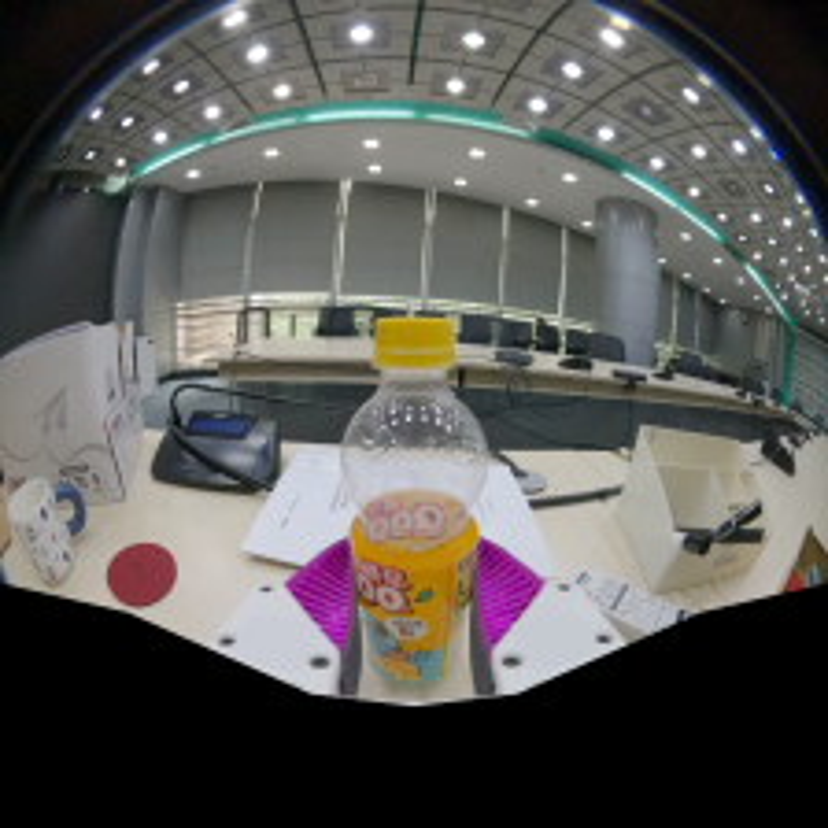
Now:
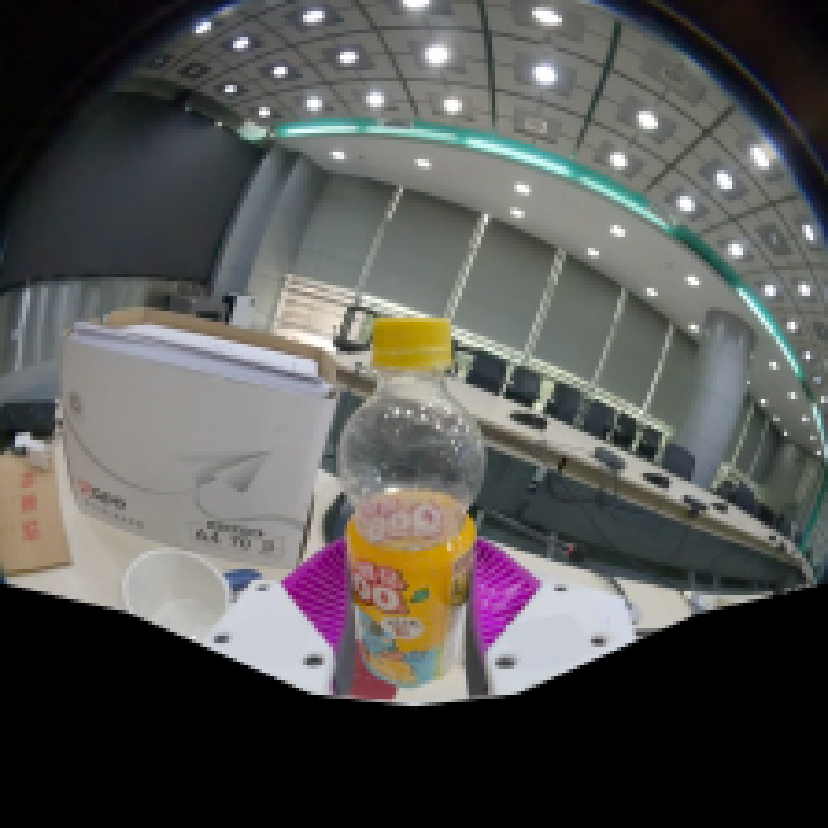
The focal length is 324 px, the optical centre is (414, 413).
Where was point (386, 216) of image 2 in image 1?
[251, 215]
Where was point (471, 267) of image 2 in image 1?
[344, 235]
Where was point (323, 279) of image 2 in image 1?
[210, 294]
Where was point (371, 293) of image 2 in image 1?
[257, 291]
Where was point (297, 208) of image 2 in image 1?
[169, 238]
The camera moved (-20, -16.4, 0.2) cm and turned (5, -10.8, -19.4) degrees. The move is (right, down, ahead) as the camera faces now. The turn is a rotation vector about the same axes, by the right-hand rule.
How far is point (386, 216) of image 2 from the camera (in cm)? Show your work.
In image 1: (251, 215)
Lens distortion: too large to triangulate
Depth by eye ≈ 435.3 cm
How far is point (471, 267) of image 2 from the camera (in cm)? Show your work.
In image 1: (344, 235)
Lens distortion: too large to triangulate
Depth by eye ≈ 458.6 cm
